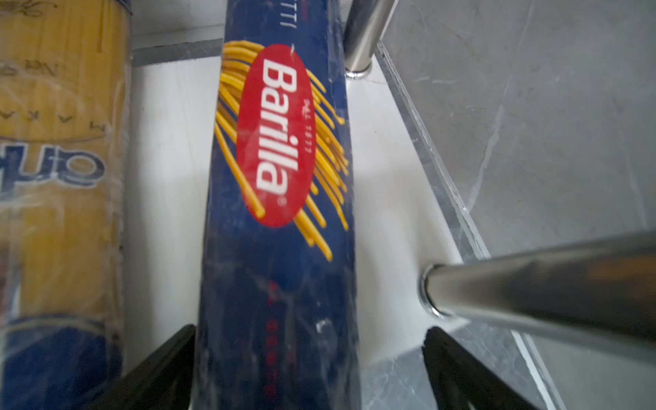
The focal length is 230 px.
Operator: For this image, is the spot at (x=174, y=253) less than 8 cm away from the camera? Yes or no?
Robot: no
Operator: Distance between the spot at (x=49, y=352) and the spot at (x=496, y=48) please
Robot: 338 mm
